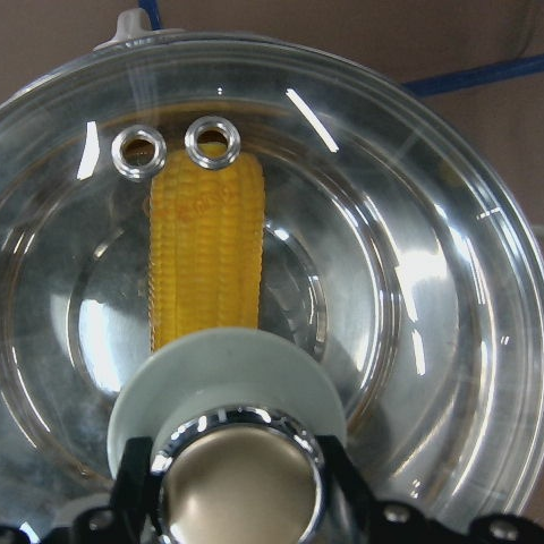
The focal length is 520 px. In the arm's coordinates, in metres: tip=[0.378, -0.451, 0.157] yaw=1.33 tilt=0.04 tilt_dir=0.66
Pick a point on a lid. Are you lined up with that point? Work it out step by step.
Lid: pixel (3, 337)
Going straight down, the gripper lands at: (231, 465)
Gap right in the image ≈ -0.092 m
Gap up in the image ≈ 0.023 m
Image right, in the arm's axes = (cos(yaw), sin(yaw)) = (cos(1.33), sin(1.33)) = (0.238, 0.971)
Image up, in the arm's axes = (-sin(yaw), cos(yaw)) = (-0.971, 0.238)
Move = gap right × image right + gap up × image up = -0.092 × (0.238, 0.971) + 0.023 × (-0.971, 0.238) = (-0.044, -0.084) m
Goal = tip + move = (0.378, -0.451) + (-0.044, -0.084) = (0.334, -0.535) m
Length of the move = √((-0.044)² + (-0.084)²) = 0.095 m
Lined up (within 0.02 m)? 0.095 ≥ 0.02, so no
